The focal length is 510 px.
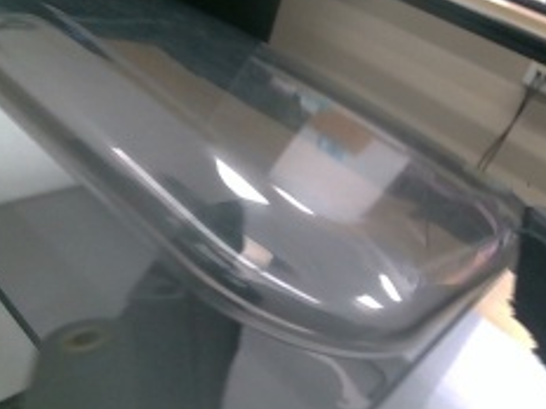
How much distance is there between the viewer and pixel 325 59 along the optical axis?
1591 mm

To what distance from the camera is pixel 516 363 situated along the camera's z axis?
0.875ft

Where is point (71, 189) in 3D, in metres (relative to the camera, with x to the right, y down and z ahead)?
(-0.115, -0.009, 0.313)

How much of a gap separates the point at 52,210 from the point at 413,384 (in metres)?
0.21

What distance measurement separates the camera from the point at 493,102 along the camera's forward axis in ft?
4.20

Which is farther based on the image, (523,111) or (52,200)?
(523,111)

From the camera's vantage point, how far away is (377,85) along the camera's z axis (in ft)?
4.93

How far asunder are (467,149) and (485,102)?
140 millimetres

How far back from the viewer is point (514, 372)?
26.0 cm

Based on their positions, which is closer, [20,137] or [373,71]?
[20,137]

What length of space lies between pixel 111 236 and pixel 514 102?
1217 millimetres

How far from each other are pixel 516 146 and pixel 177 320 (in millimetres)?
1379

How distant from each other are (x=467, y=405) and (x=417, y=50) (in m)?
1.30

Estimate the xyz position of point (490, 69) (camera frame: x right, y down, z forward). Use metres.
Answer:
(0.563, -0.351, 1.265)

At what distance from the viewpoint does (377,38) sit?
4.769 feet

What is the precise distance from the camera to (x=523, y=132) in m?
1.25

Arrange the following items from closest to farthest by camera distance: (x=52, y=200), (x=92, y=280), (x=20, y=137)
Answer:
(x=92, y=280) → (x=52, y=200) → (x=20, y=137)

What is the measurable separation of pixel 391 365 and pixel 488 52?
121.8 cm

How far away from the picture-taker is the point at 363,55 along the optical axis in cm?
150.1

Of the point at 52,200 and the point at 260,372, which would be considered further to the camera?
the point at 52,200

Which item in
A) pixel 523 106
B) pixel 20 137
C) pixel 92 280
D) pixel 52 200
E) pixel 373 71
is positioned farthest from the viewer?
pixel 373 71

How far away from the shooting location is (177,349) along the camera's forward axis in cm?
7.2

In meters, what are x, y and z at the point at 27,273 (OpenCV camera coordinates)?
(-0.113, 0.032, 0.253)
